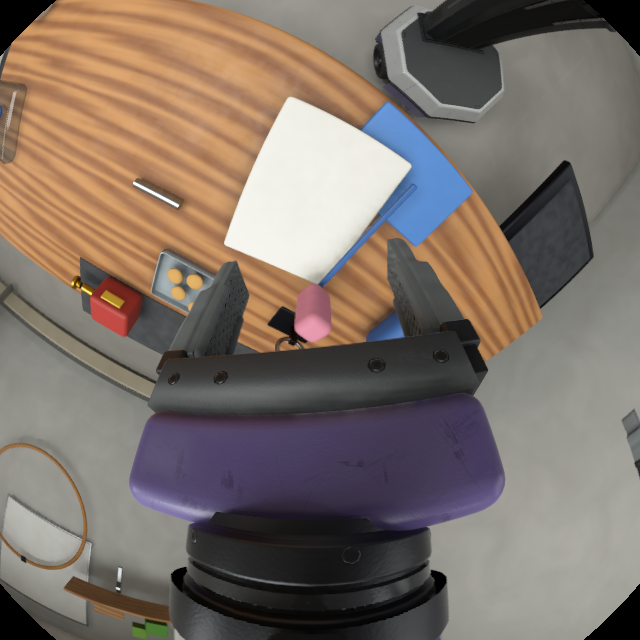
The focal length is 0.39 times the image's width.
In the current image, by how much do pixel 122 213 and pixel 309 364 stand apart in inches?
21.80

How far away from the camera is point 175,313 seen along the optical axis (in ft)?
1.805

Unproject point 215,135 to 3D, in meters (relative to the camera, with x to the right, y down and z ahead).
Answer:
(-0.167, -0.295, 0.298)

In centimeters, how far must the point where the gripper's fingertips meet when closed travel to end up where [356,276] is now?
35.5

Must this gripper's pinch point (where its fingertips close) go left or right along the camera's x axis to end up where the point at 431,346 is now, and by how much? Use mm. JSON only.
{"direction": "right", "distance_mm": 35}

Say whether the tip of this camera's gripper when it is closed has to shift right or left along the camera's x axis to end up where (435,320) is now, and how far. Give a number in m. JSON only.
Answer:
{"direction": "right", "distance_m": 0.046}

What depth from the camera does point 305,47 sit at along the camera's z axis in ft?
0.675

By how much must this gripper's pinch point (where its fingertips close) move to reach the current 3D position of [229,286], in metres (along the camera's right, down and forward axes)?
(-0.046, 0.013, -0.018)

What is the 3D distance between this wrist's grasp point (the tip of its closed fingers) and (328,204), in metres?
0.261

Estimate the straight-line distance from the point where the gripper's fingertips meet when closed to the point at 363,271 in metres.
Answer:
0.352

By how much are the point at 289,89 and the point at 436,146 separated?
249 millimetres

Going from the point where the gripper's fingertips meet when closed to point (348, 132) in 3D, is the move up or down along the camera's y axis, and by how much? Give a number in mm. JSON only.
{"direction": "up", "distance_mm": 231}

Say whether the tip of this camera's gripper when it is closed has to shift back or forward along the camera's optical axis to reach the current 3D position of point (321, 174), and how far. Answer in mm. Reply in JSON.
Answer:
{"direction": "forward", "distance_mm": 178}

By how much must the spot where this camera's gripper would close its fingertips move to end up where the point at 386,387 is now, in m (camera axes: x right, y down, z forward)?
(0.020, 0.048, -0.093)

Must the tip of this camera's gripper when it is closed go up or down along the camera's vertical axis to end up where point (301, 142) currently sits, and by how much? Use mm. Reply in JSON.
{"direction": "up", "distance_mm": 221}

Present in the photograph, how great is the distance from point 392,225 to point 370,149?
14.6cm

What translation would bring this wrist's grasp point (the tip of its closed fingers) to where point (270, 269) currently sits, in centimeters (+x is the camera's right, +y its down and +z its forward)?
(-9.3, -6.8, 32.9)

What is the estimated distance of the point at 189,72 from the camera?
0.696ft

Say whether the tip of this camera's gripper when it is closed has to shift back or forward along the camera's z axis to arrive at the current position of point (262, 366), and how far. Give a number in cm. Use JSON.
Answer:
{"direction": "back", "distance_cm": 8.3}

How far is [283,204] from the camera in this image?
0.364 metres
